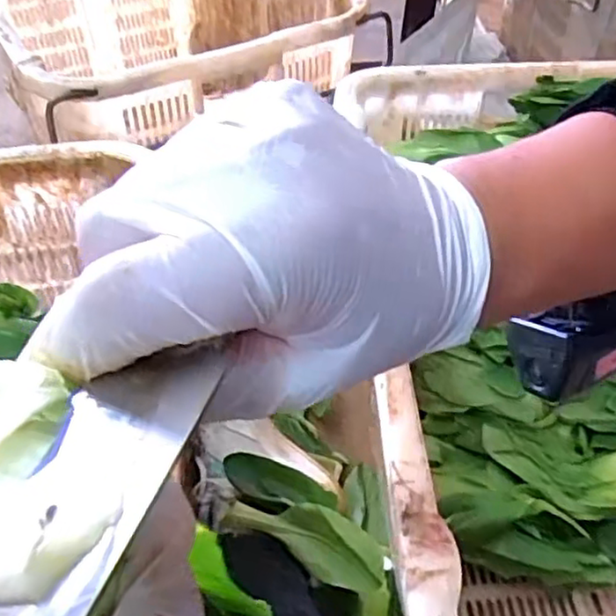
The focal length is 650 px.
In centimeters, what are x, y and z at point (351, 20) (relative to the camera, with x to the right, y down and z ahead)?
(5.8, -38.2, 84.2)

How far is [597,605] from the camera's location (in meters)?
0.679

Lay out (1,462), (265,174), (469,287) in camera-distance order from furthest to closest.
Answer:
(469,287) > (265,174) > (1,462)

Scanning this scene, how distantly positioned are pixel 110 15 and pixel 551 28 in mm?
868

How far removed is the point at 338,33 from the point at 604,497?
645mm

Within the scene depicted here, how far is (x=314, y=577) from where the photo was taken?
23.18 inches

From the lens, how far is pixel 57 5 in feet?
4.027

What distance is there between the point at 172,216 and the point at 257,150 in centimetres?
2.4

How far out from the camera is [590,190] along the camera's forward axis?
189mm

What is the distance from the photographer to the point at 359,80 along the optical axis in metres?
0.731

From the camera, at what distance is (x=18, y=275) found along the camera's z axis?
693 millimetres

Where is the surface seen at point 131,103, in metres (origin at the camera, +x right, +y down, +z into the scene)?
(-0.212, -0.247, 0.780)

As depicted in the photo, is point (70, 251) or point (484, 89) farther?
point (484, 89)

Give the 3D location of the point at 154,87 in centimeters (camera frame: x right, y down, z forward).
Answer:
(-18.1, -26.1, 76.3)

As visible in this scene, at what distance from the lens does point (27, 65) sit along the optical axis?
2.474ft

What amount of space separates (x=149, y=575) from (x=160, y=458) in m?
0.036

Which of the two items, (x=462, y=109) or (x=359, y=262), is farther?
(x=462, y=109)

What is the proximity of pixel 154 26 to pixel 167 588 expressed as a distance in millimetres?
1414

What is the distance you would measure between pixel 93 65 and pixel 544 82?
961 mm

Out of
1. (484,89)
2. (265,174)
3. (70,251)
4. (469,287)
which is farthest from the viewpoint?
(484,89)

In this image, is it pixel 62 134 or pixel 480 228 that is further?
pixel 62 134

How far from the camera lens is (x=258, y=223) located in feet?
0.433

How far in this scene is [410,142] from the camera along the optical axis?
0.750m
